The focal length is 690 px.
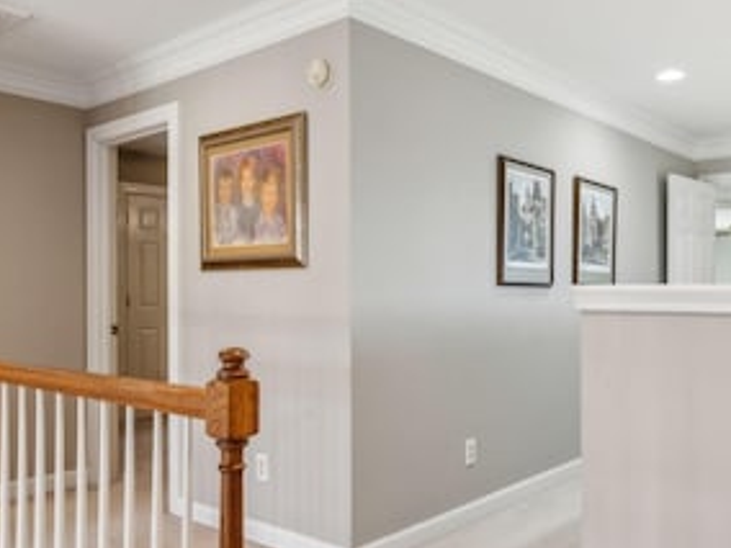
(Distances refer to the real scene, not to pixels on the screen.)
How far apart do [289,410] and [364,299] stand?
63cm

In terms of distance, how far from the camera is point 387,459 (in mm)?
2970

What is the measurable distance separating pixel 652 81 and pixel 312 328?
2650mm

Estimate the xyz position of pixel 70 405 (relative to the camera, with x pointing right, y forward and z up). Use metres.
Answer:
(-1.64, 4.15, -0.75)

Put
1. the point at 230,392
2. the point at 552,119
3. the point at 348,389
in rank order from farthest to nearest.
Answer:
the point at 552,119
the point at 348,389
the point at 230,392

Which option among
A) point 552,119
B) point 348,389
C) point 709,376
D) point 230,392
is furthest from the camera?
point 552,119

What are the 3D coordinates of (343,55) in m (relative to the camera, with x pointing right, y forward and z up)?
(-0.07, 2.87, 0.88)

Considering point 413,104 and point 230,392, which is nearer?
point 230,392

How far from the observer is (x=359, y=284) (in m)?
2.90

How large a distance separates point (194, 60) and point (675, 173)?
12.1ft

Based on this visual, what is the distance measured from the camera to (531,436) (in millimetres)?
3791

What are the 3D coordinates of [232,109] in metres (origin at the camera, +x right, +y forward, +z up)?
(-0.60, 3.41, 0.77)

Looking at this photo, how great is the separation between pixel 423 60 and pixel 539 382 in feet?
6.15

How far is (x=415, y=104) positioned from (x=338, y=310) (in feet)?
3.29

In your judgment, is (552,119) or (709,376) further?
(552,119)

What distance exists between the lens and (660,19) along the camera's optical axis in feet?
10.4

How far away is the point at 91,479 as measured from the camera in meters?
4.27

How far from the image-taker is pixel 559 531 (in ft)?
10.5

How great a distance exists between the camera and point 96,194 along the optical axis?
4.35 meters

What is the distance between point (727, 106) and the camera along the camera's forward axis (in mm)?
4566

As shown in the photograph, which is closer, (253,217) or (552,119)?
(253,217)

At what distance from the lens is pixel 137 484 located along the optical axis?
415 centimetres

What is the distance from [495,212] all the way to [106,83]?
235cm
